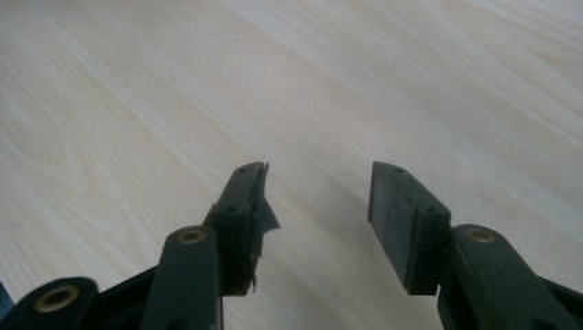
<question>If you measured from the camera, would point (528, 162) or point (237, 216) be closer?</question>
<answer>That's point (237, 216).</answer>
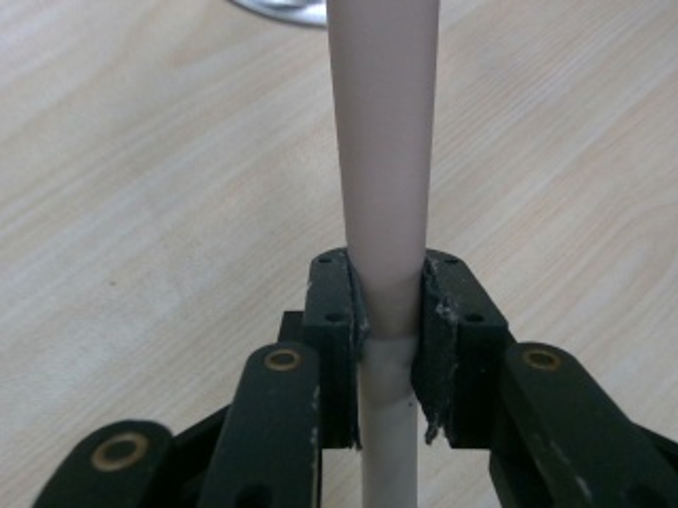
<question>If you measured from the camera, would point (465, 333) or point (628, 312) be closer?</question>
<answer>That's point (465, 333).</answer>
